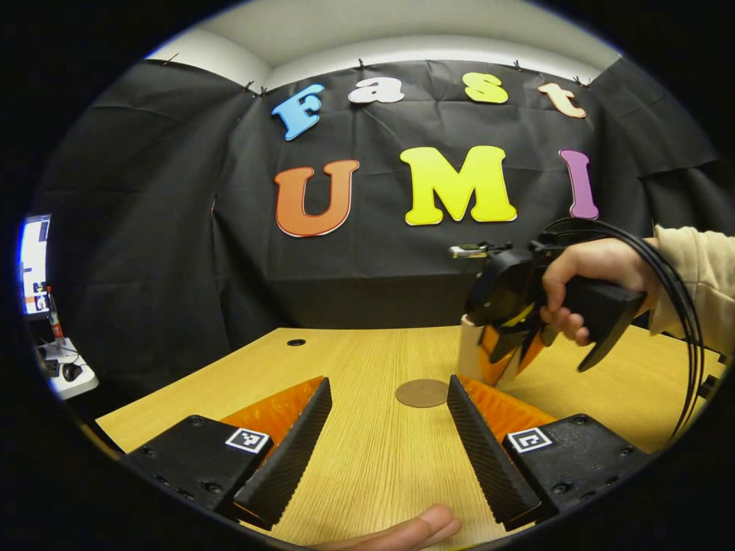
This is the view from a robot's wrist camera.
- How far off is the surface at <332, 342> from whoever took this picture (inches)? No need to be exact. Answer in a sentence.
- The surface at <332, 342> sits 26 inches from the camera.
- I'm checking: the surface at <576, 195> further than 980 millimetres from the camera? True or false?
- false
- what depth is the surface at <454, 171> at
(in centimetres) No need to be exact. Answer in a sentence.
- The estimated depth of the surface at <454, 171> from the camera is 68 centimetres.
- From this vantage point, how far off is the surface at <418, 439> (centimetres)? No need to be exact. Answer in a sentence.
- The surface at <418, 439> appears at a camera distance of 23 centimetres.
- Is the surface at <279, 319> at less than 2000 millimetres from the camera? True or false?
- true
